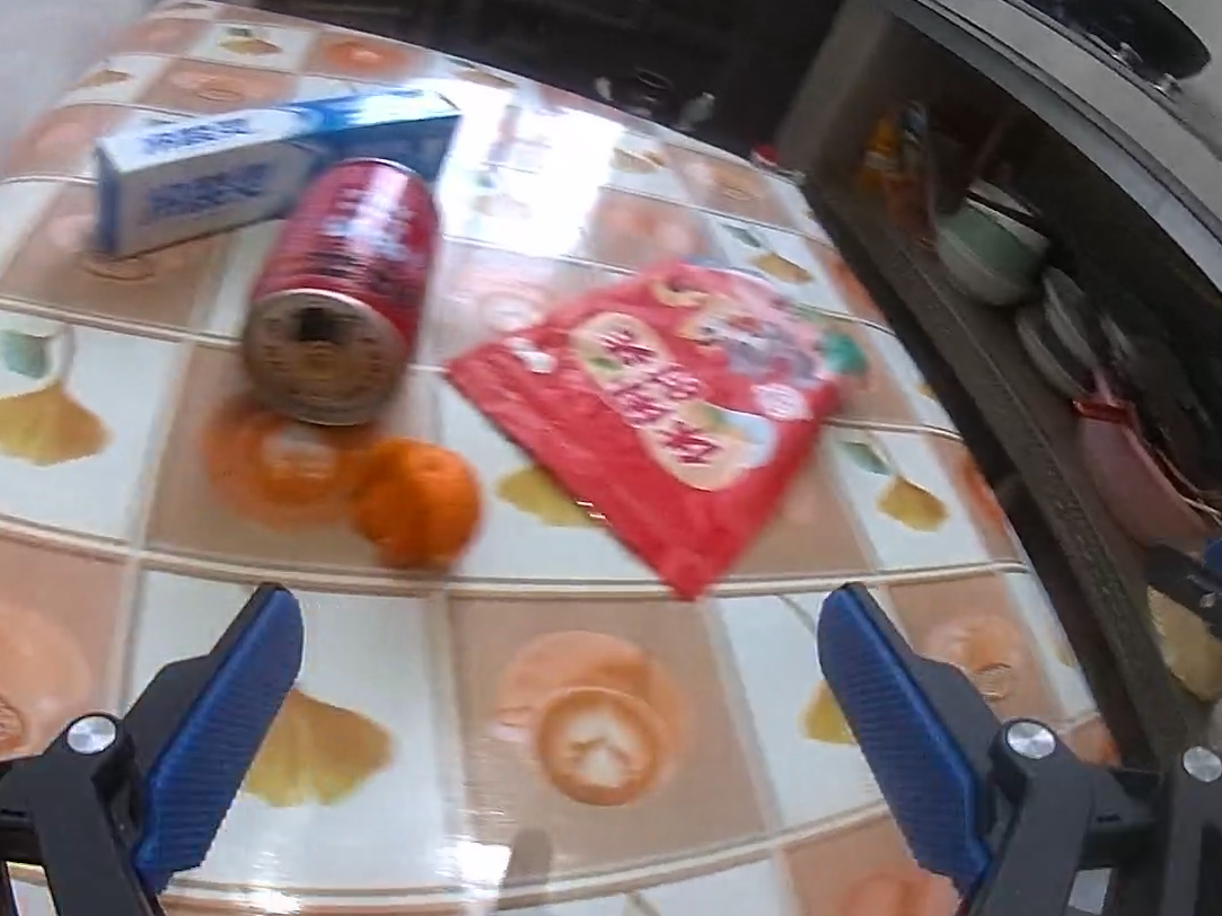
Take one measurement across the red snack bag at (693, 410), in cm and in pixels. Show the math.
Physical size ~ 14.3 cm
Endpoints: (573, 299), (782, 492)
Size in the image = sqrt((782 - 573)**2 + (492 - 299)**2) = 284 px
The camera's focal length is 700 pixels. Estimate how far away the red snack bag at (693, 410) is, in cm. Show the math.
Distance = focal length * physical size / size in the image = 700 * 14.3 / 284 = 35.2 cm
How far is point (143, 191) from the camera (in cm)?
25.5
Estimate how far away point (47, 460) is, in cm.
19.7
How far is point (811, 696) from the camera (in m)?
0.238
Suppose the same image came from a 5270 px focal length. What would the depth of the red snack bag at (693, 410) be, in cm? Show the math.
Distance = focal length * physical size / size in the image = 5270 * 14.3 / 284 = 265.4 cm
